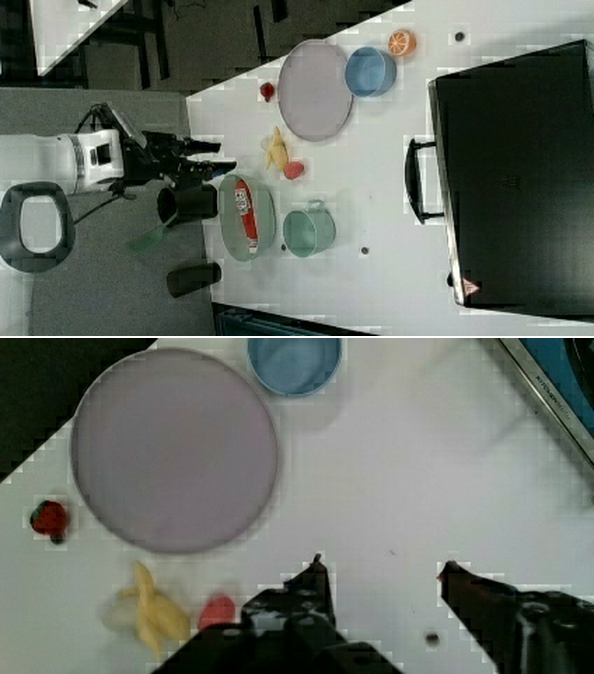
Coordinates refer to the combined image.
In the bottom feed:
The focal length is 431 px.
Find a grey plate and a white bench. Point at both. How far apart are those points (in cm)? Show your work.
Grey plate: at (175, 446), depth ≈ 52.5 cm
White bench: at (392, 470), depth ≈ 53.7 cm
Offset in the image plane ≈ 26.8 cm
Depth offset = 53.7 − 52.5 = 1.2 cm
Distance = √(offset in the image plane² + depth offset²) = √(26.8² + 1.2²) = 26.8 cm
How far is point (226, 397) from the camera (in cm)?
52.2
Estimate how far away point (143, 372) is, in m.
0.507
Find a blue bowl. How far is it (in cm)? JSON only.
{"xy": [294, 362], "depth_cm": 53.5}
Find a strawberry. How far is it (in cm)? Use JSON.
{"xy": [49, 519], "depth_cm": 52.4}
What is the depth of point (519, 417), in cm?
53.7
